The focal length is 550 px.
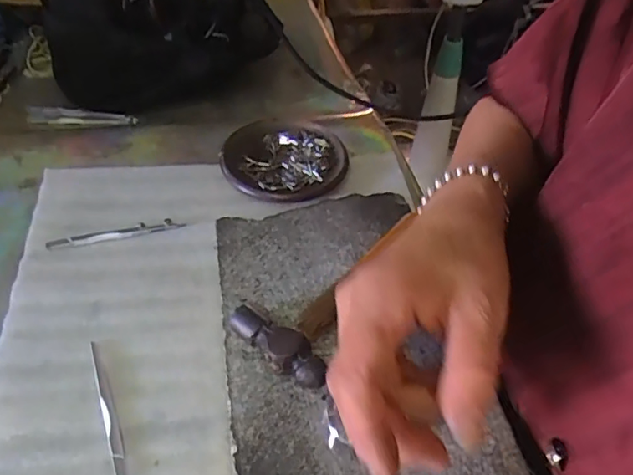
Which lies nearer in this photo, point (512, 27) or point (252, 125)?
point (252, 125)

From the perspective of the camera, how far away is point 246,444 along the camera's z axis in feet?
0.94

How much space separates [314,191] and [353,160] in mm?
71

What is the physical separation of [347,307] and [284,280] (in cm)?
13.4

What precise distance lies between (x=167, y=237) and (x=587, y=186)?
31.2 centimetres

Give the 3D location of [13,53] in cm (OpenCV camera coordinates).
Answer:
(-39.6, -24.1, 70.3)

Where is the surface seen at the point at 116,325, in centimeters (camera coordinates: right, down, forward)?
(-14.4, 6.3, 39.3)

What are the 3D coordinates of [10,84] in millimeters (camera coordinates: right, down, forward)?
(-346, -172, 608)

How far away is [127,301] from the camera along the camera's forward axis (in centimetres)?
40.7

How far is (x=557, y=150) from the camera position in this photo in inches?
13.03

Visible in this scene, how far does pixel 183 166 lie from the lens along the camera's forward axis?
1.639 ft

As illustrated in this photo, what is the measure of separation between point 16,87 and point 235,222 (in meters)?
0.39

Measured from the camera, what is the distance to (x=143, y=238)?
1.464 feet

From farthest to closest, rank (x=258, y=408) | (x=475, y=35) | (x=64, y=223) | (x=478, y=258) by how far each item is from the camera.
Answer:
1. (x=475, y=35)
2. (x=64, y=223)
3. (x=258, y=408)
4. (x=478, y=258)

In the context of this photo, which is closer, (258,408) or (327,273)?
(258,408)

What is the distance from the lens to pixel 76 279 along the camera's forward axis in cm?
41.7

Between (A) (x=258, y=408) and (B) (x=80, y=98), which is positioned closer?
(A) (x=258, y=408)

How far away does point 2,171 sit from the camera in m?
0.49

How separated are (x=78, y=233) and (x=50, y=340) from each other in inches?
3.92

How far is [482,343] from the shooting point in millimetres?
224

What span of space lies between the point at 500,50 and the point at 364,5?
1.339 feet

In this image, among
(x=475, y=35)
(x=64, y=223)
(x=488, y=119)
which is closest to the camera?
(x=488, y=119)

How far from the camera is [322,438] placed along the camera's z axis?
291 millimetres
